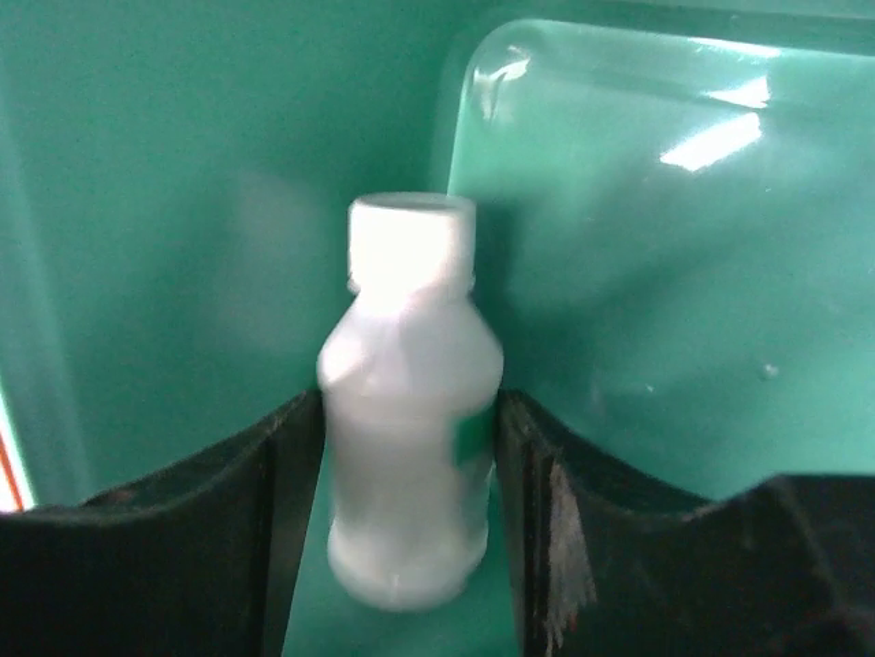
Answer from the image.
Q1. Is the cap within a radius of 4 in around the gripper fingertips?
A1. yes

